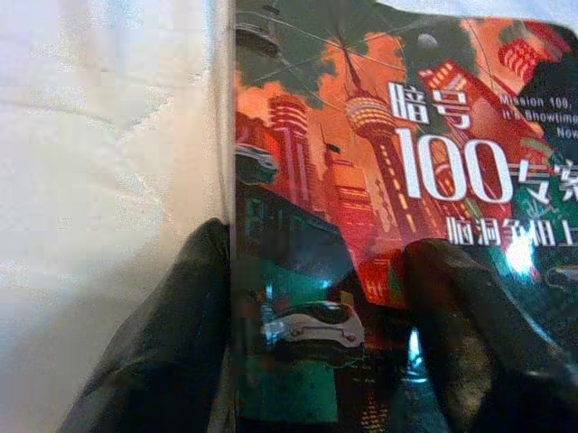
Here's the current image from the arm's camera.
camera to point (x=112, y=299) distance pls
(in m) 0.091m.
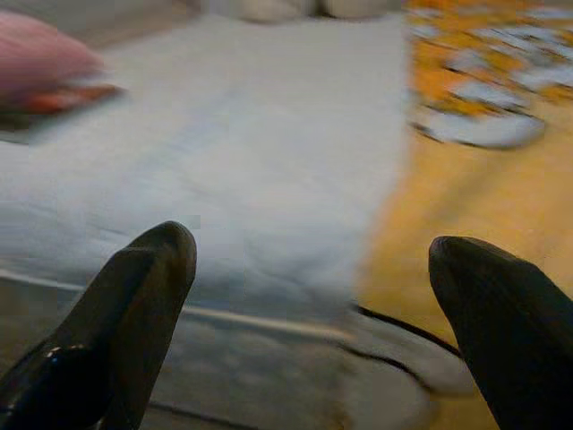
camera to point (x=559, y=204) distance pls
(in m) 0.304m.
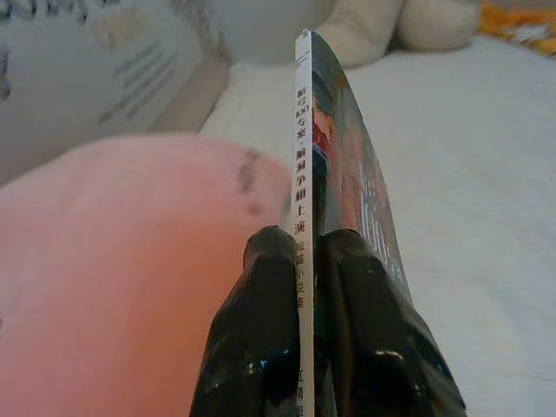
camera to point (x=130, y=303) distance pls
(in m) 0.211m.
